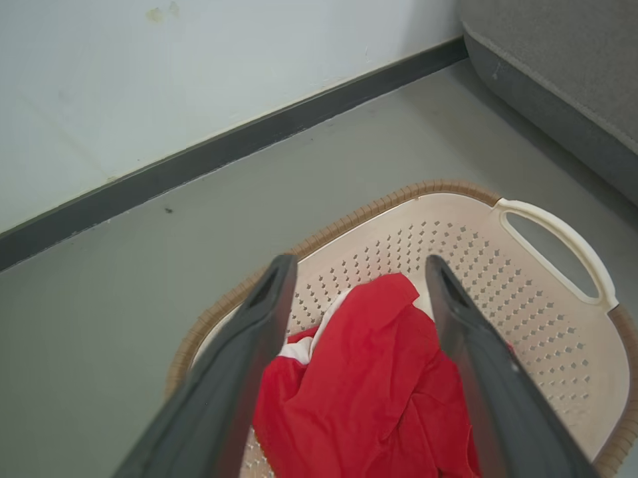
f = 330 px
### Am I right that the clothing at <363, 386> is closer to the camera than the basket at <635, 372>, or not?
No.

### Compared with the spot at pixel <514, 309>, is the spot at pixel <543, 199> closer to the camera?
No.

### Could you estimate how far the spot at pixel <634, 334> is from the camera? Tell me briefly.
About 18.9 cm from the camera.

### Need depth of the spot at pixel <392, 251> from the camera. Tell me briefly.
About 32.4 cm from the camera.

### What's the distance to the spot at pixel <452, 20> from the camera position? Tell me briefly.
It's roughly 49.5 cm from the lens.

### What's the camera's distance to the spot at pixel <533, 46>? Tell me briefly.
The spot at pixel <533, 46> sits about 35.5 cm away.

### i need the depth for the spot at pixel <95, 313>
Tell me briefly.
The spot at pixel <95, 313> sits about 40.5 cm away.

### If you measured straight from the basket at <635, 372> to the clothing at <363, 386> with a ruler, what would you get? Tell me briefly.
Around 21.1 cm.

